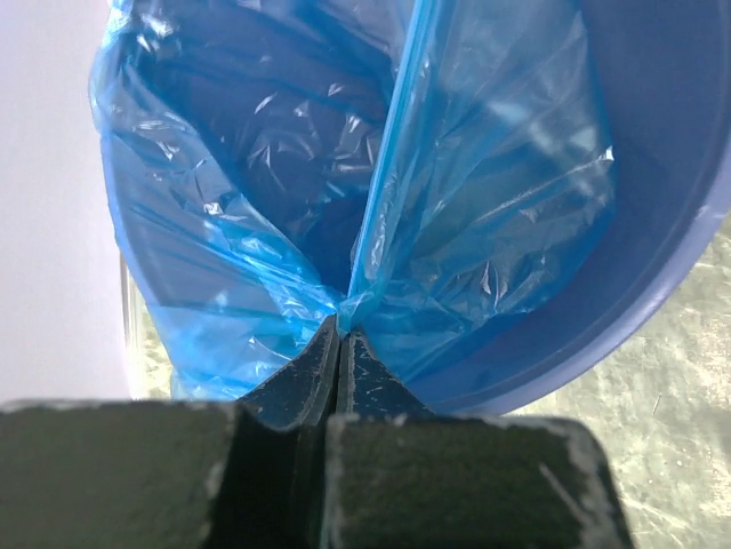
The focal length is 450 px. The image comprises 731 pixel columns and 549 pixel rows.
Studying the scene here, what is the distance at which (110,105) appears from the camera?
19.4 cm

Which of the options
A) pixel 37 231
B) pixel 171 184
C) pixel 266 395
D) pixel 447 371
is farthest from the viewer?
pixel 37 231

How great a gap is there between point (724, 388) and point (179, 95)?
0.419m

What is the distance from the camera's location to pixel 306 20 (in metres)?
0.221

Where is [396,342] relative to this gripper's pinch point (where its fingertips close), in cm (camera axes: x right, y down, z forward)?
(1.7, 0.5, 0.4)

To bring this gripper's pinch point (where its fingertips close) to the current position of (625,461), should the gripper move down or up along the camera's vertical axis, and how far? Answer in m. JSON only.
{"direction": "down", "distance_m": 0.133}

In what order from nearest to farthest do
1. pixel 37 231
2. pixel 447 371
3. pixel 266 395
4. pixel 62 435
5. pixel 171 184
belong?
pixel 62 435 → pixel 266 395 → pixel 447 371 → pixel 171 184 → pixel 37 231

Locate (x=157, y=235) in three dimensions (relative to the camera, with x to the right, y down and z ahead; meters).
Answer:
(-0.088, -0.018, 0.190)

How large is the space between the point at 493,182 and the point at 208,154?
0.120 meters

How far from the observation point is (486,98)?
17.6 cm

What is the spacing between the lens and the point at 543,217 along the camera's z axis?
17.8 centimetres

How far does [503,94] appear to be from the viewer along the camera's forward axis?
179 mm

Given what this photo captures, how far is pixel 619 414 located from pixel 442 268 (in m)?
0.293

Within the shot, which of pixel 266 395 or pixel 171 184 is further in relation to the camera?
pixel 171 184

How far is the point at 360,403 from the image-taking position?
3.19 inches

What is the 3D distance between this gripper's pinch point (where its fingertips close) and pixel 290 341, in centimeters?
2.8

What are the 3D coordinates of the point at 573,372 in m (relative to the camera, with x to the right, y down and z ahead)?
(0.075, 0.034, 0.159)

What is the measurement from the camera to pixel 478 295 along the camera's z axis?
0.168 meters

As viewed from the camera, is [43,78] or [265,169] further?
[43,78]

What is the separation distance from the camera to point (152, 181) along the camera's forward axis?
19.1cm

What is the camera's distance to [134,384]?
1.969 ft

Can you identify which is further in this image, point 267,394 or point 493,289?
point 493,289

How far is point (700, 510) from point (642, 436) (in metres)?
0.063

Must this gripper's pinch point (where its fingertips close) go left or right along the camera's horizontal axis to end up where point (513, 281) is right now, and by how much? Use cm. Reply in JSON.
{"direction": "right", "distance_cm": 6.4}

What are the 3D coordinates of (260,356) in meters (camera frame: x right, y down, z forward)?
(-0.039, 0.030, 0.169)

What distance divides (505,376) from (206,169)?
0.146m

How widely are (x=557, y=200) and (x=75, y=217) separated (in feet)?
1.960
